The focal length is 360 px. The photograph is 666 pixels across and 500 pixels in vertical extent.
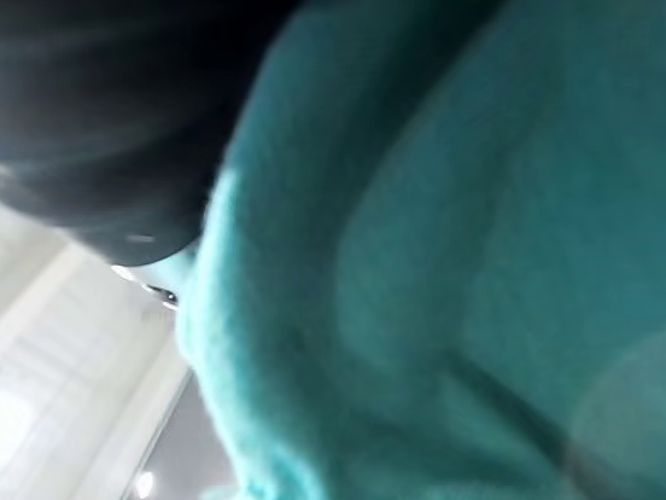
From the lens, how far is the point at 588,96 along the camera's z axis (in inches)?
2.56

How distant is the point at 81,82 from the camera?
6.5 centimetres

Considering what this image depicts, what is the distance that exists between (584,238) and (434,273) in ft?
0.086

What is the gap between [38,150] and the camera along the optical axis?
0.235 ft

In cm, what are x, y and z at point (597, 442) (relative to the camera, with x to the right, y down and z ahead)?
(5.1, 3.7, 7.4)

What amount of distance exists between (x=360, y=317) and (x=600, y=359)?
45 mm

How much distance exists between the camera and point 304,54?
0.197ft

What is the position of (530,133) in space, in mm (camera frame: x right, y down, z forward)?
(35, -21, 69)

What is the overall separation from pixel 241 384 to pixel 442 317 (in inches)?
1.59

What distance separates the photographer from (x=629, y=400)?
73 millimetres

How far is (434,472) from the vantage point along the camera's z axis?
6.9cm

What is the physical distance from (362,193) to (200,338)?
1.63 inches

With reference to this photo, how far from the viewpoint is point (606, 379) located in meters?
0.073

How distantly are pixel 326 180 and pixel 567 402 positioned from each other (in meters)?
0.063

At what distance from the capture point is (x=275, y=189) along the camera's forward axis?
6.2cm

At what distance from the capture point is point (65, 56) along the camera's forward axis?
6.2 cm

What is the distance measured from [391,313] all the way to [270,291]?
23mm

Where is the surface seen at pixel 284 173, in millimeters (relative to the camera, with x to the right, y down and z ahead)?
(-8, -13, 62)
